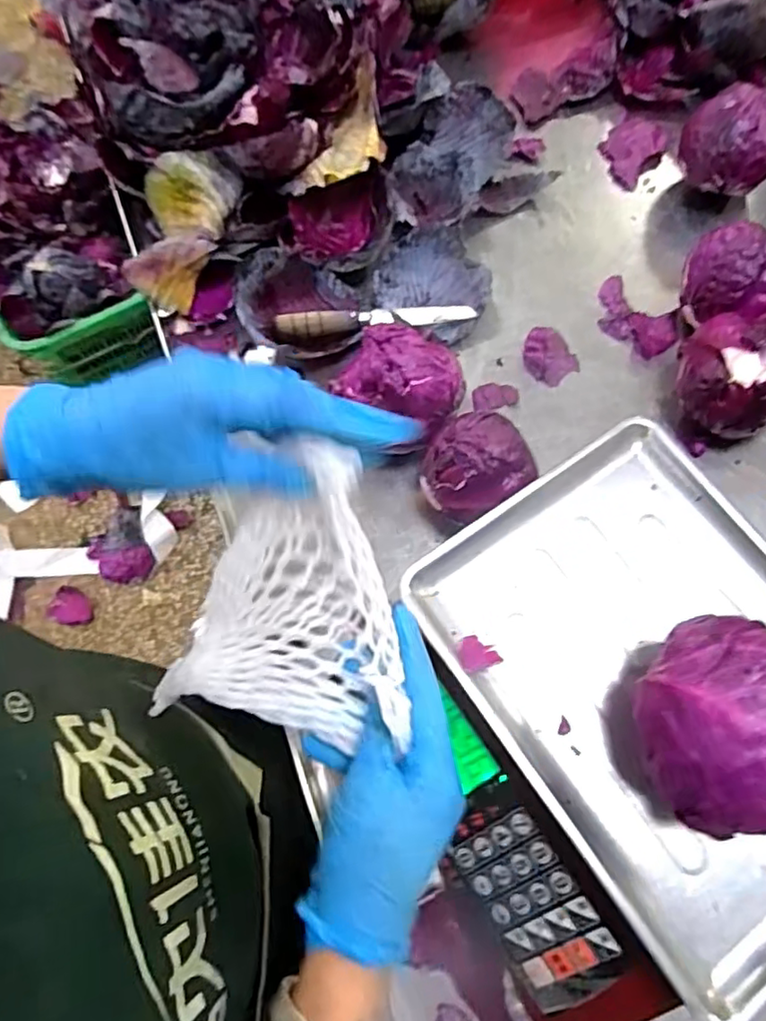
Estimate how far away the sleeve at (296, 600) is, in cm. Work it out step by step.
Edge pixels: (341, 446), (343, 758)
Real size ≈ 16.2 cm
Size in the image = √((343 - 341)² + (758 - 446)²) = 312 px
Focal length ≈ 610 px
Depth = focal length · real size / size in the image = 610 · 16.2 / 312 = 31.7 cm
